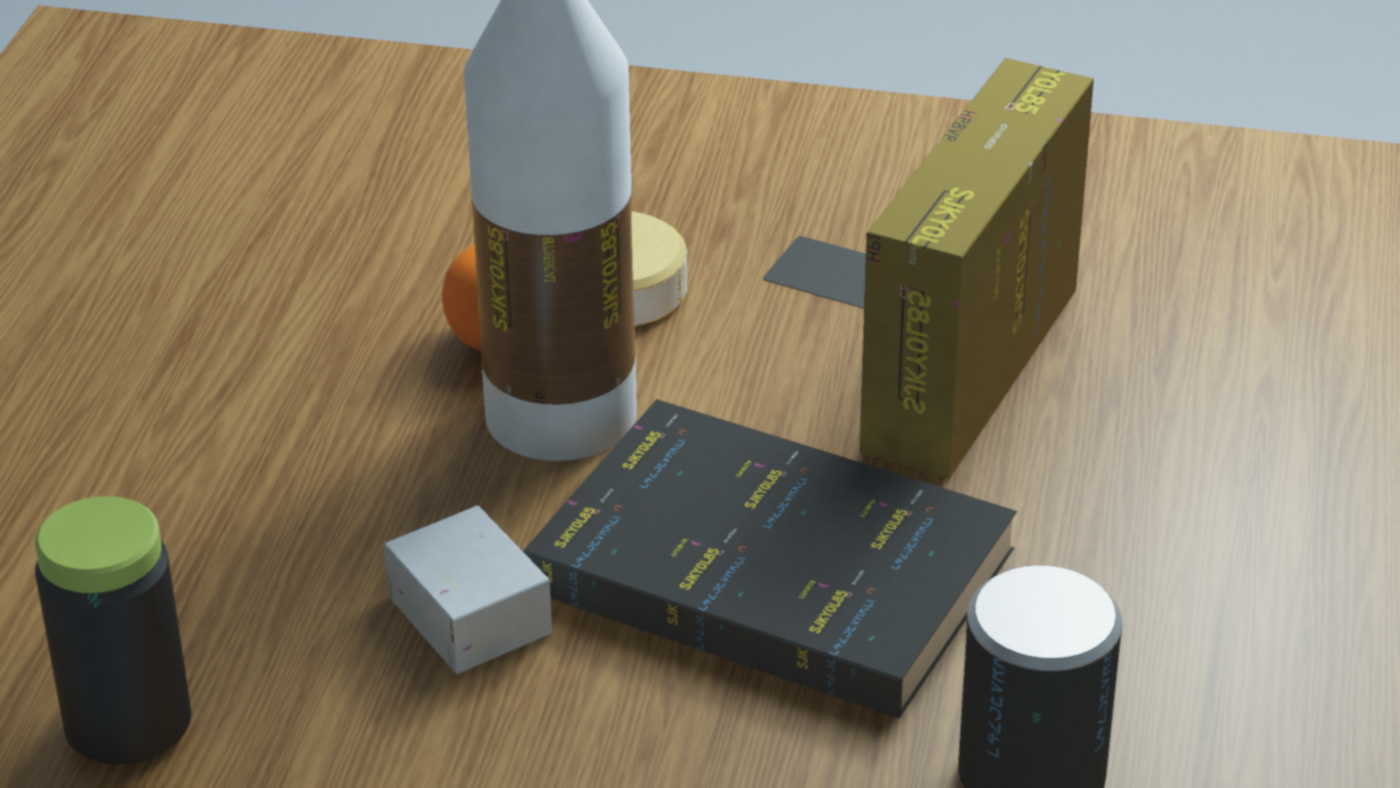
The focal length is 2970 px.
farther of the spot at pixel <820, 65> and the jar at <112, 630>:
the spot at pixel <820, 65>
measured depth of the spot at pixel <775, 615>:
1.55 m
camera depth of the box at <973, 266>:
1.61 m
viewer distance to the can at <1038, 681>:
1.40 m
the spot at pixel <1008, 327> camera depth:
1.71 m
